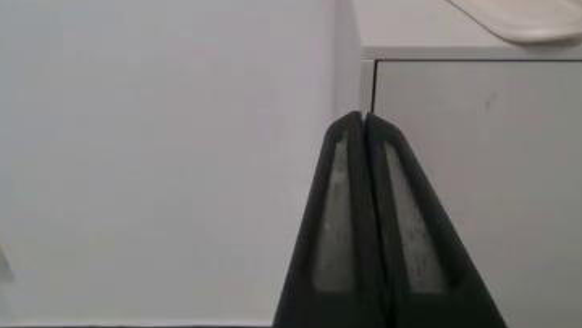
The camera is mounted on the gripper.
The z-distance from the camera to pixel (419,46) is 29.2 cm.
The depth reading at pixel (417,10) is 33.6 cm.
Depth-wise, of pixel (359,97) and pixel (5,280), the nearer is pixel (359,97).
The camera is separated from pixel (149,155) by 63.8 cm.
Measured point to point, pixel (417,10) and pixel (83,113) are 41.7 cm apart.
